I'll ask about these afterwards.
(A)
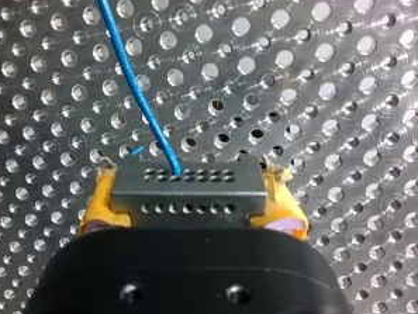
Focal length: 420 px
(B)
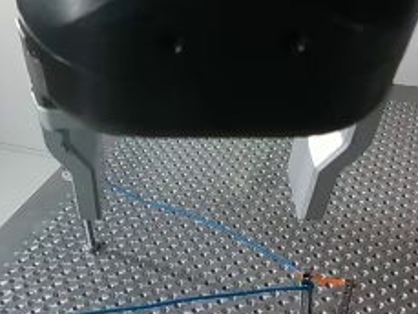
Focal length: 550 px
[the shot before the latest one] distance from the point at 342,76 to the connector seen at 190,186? 162 mm
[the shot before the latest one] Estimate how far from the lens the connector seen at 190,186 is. 122 mm
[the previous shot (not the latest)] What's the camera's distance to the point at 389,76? 247 mm
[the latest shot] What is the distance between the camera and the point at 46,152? 2018 mm
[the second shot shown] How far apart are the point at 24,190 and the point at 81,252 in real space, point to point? 1302 mm
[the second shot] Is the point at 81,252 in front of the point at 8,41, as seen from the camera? yes
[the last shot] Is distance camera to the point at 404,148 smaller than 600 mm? no
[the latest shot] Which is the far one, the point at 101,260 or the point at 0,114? the point at 0,114
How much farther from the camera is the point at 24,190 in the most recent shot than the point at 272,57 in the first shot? 1600 mm
